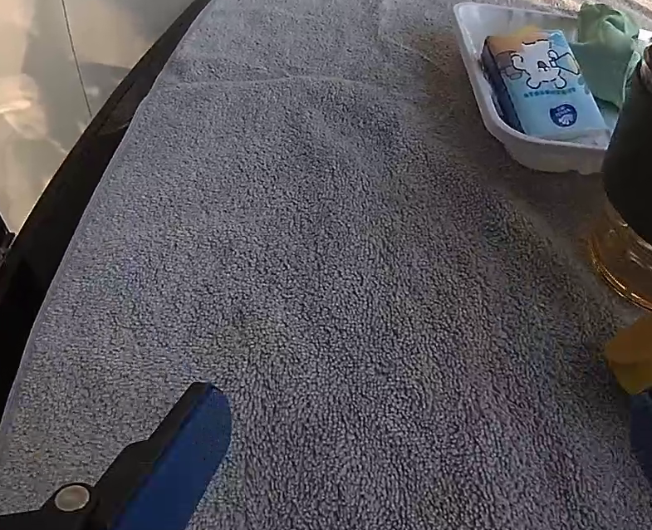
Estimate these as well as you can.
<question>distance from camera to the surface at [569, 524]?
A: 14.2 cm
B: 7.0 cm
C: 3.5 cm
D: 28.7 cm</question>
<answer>A</answer>
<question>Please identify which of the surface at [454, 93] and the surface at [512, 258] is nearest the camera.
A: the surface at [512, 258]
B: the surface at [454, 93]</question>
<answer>A</answer>
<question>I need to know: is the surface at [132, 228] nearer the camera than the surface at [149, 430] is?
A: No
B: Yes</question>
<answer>A</answer>
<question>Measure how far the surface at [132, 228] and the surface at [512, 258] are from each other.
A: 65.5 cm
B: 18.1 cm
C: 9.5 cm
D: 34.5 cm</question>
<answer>B</answer>
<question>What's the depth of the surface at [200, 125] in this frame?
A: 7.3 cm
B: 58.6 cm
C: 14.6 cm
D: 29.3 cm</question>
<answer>D</answer>
